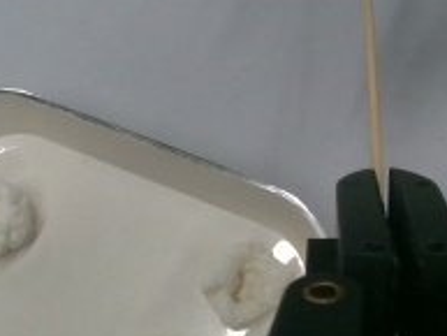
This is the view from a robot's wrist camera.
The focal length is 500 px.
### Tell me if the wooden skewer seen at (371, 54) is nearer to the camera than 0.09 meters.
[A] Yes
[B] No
[B] No

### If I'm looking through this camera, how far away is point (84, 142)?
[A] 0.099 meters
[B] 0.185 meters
[B] 0.185 meters

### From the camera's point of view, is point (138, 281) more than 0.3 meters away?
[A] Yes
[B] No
[B] No

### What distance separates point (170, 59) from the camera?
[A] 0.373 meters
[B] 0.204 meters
[B] 0.204 meters

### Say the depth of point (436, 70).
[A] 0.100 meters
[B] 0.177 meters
[B] 0.177 meters

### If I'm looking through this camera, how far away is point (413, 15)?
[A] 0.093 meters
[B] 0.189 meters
[B] 0.189 meters

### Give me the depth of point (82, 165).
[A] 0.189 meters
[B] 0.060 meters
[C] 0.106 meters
[A] 0.189 meters

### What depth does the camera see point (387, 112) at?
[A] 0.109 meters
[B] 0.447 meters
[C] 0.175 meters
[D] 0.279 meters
[C] 0.175 meters

